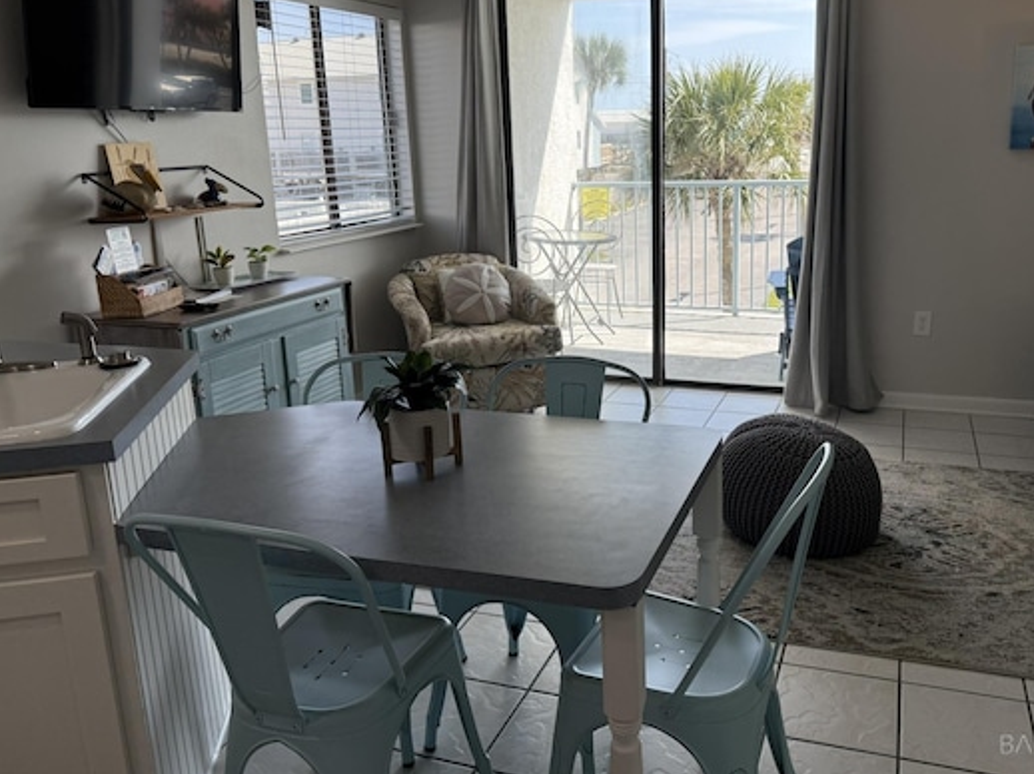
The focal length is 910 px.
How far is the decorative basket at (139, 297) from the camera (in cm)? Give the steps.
Edges: (98, 297), (184, 297)
Real size ≈ 29.1 cm
Size in the image = 184 − 98 = 86 px
Distance from the camera = focal length × real size ÷ size in the image = 910 × 29.1 ÷ 86 = 307.9 cm
